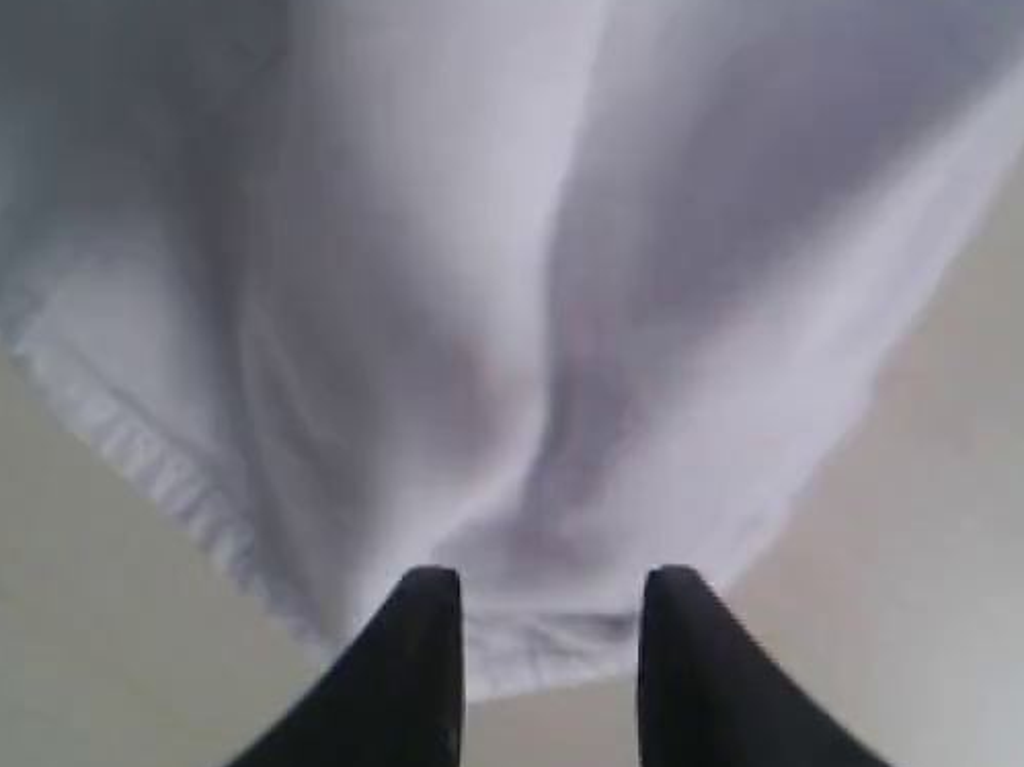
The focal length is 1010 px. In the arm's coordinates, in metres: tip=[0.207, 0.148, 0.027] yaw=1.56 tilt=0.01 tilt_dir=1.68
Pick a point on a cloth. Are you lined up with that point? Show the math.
Cloth: at (493, 245)
Spot straight below the gripper: (537, 461)
Gap right in the image ~ -0.007 m
Gap up in the image ~ 0.035 m
Image right, in the arm's axes = (cos(yaw), sin(yaw)) = (cos(1.56), sin(1.56)) = (0.011, 1.000)
Image up, in the arm's axes = (-sin(yaw), cos(yaw)) = (-1.000, 0.011)
Move = gap right * image right + gap up * image up = -0.007 * (0.011, 1.000) + 0.035 * (-1.000, 0.011) = (-0.035, -0.007) m
New position = tip + move = (0.207, 0.148) + (-0.035, -0.007) = (0.172, 0.141) m
Distance to move = sqrt((-0.035)**2 + (-0.007)**2) = 0.036 m
Lined up (within 0.02 m)? 0.036 >= 0.02, so no
